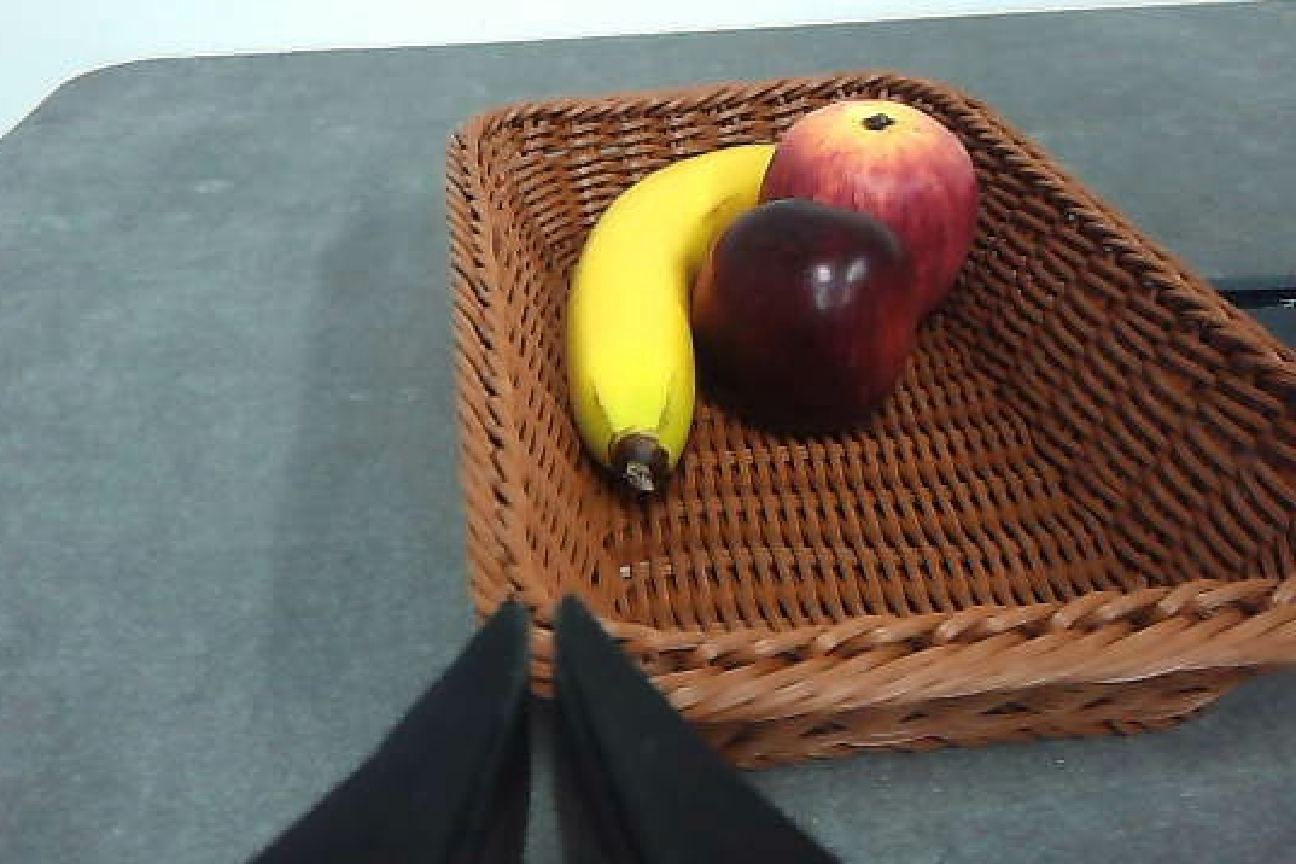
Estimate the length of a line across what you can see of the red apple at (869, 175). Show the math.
Real size ≈ 6.7 cm
Edges: (797, 123), (968, 245)
Size in the image = √((968 − 797)² + (245 − 123)²) = 210 px
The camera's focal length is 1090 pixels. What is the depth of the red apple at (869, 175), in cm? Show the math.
Depth = focal length × real size / size in the image = 1090 × 6.7 / 210 = 34.8 cm
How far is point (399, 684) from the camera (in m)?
0.27
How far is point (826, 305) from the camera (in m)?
0.29
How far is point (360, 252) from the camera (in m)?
0.47
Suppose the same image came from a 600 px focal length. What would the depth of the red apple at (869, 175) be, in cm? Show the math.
Depth = focal length × real size / size in the image = 600 × 6.7 / 210 = 19.1 cm
